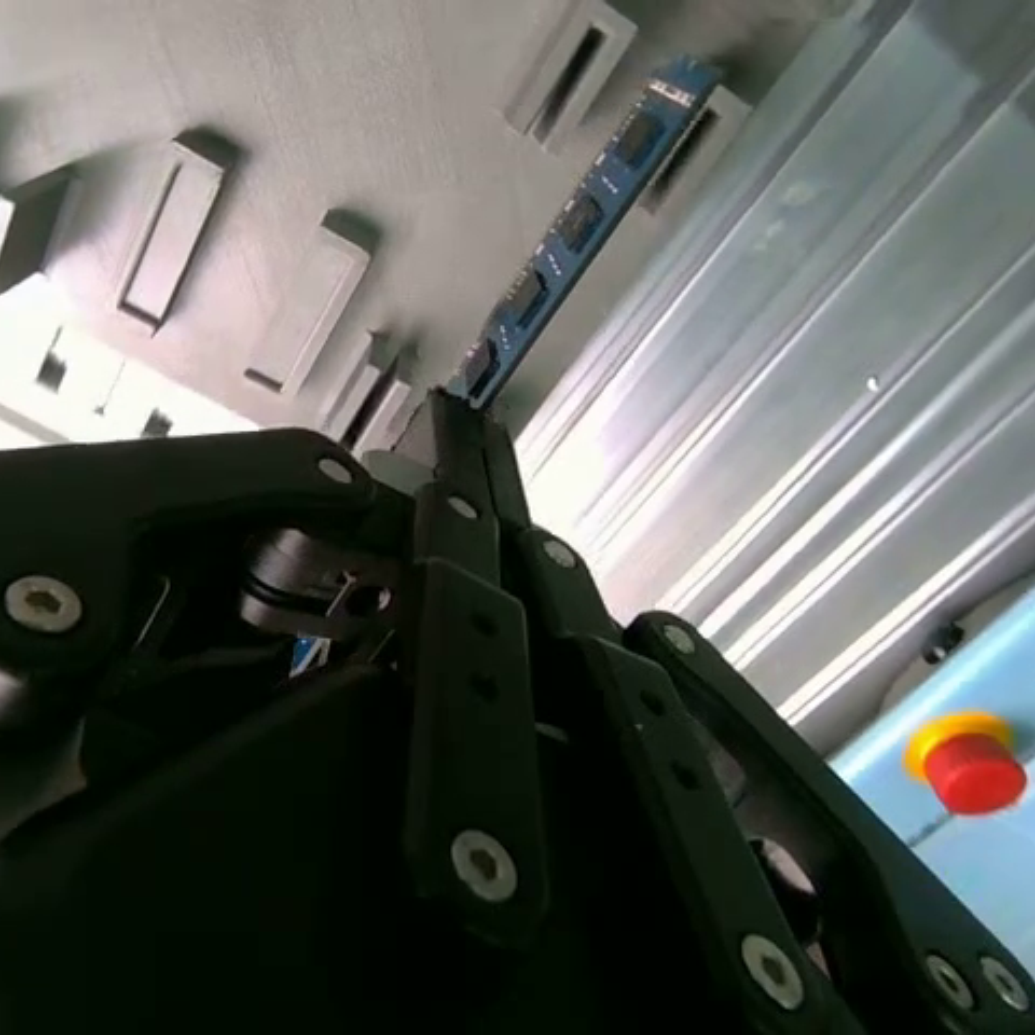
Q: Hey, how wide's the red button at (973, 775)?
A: The red button at (973, 775) is roughly 2.8 centimeters across.
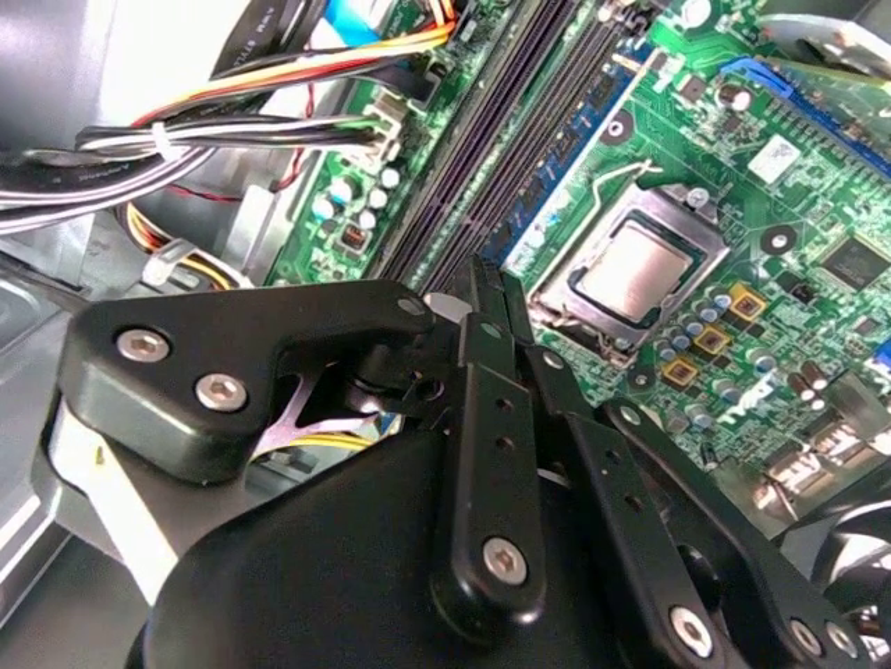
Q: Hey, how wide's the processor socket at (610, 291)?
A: The processor socket at (610, 291) is roughly 6.6 centimeters across.
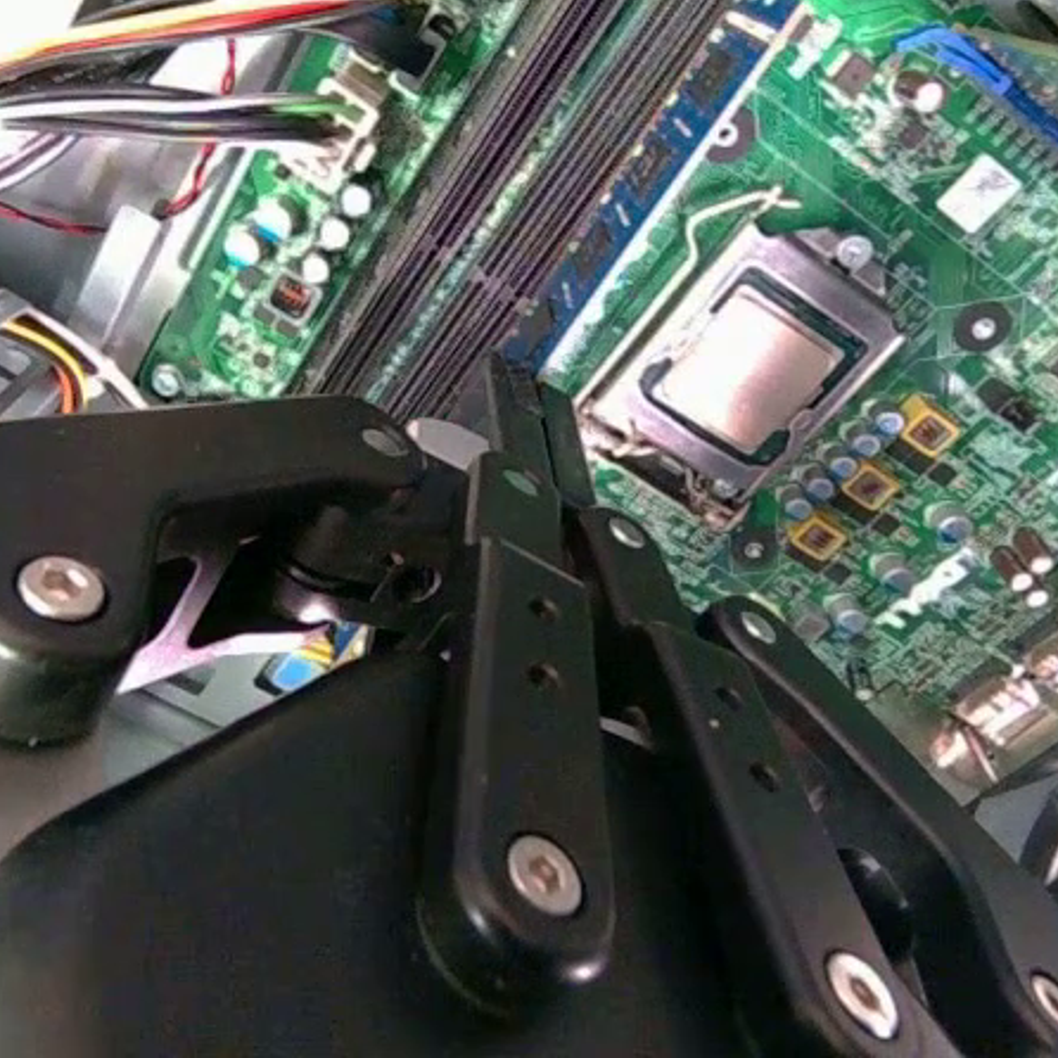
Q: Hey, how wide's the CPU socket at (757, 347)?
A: The CPU socket at (757, 347) is roughly 6.7 centimeters across.
